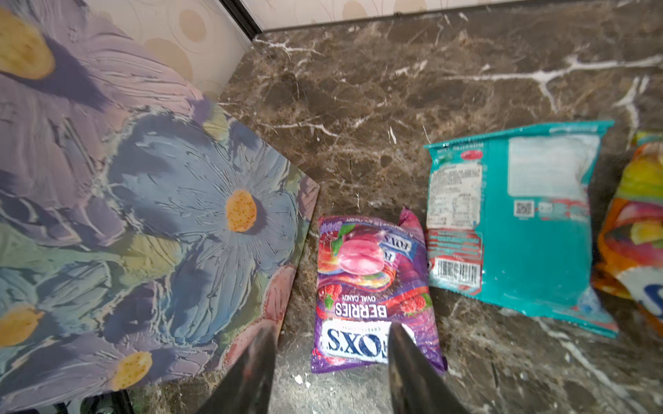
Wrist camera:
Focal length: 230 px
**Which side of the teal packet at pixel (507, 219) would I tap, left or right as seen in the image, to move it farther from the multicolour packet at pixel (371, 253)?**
Left

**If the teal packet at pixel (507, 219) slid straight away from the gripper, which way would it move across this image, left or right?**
Right

